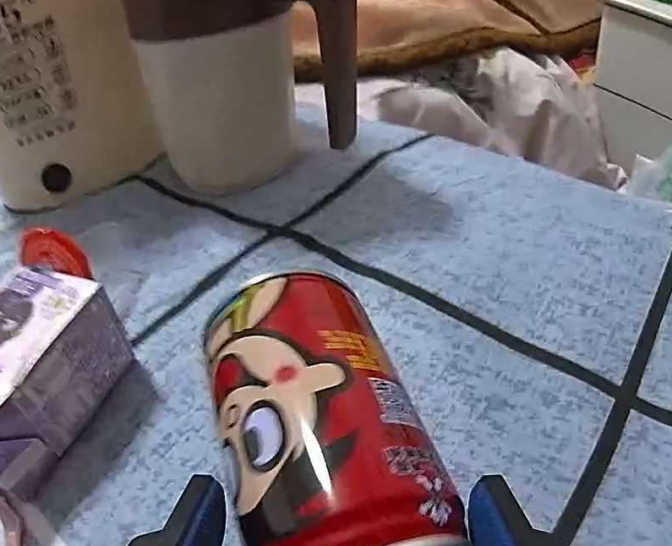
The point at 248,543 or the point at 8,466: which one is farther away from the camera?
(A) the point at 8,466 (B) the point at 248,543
(A)
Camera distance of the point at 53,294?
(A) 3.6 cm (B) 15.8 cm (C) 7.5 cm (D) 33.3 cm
(B)
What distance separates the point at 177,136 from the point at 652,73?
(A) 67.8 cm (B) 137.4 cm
(A)
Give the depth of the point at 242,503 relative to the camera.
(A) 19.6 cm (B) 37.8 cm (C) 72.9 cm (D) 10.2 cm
(D)
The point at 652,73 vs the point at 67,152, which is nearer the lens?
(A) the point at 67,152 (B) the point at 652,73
(A)
